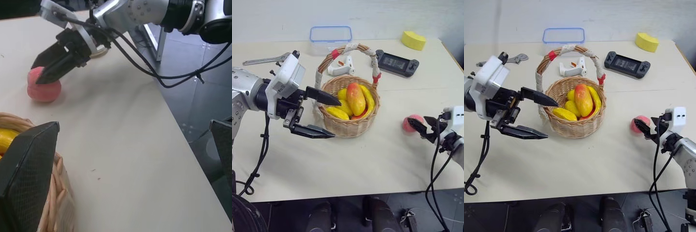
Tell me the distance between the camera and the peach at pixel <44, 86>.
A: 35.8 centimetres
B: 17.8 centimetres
A: 35.8 centimetres
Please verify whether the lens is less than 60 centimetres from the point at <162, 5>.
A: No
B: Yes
B: Yes
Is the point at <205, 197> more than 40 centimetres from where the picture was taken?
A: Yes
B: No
B: No
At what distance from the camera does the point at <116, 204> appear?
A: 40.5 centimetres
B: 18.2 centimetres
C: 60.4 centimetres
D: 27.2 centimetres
D: 27.2 centimetres
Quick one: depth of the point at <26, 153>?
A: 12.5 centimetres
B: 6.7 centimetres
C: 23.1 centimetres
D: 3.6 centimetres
B: 6.7 centimetres
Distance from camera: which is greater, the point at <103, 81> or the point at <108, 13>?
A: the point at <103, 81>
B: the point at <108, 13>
A: the point at <103, 81>
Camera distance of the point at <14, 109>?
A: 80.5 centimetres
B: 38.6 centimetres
B: 38.6 centimetres
